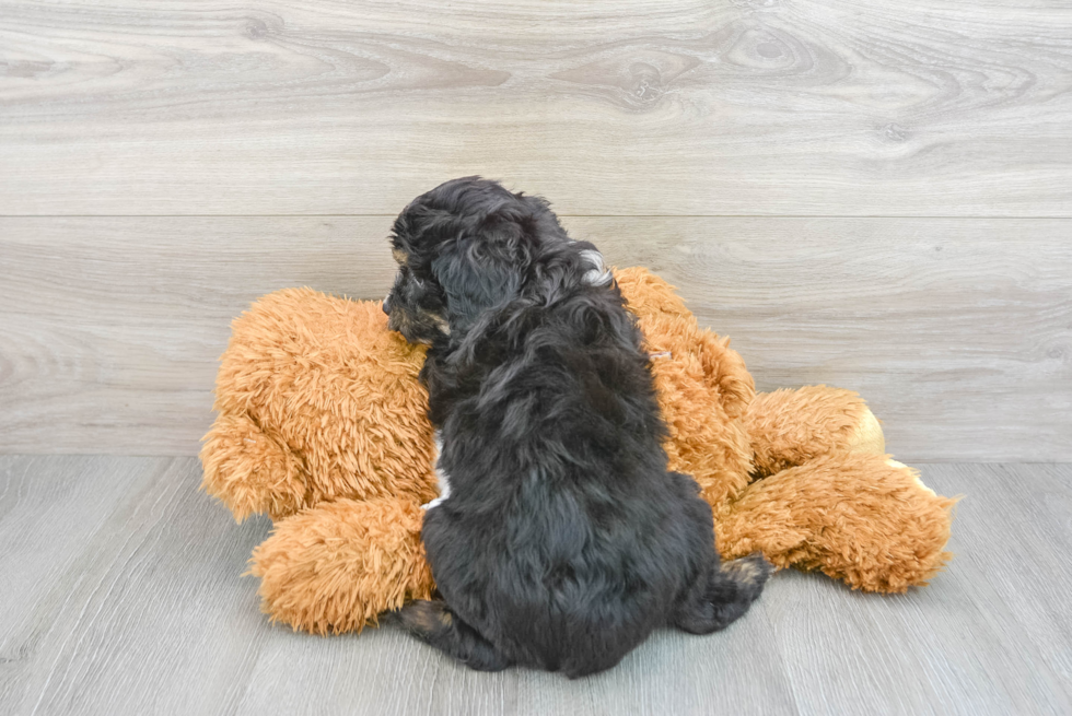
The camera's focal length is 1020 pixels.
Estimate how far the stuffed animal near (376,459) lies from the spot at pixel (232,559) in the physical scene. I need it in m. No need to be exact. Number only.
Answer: 0.13
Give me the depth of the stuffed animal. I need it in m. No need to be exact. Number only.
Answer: 0.63
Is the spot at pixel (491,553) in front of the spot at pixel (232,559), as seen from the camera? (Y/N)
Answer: Y
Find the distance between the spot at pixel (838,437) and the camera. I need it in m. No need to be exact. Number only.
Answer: 0.68
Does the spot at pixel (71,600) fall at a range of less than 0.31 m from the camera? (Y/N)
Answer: N
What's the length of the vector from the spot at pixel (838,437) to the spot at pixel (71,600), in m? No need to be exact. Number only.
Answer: 0.50
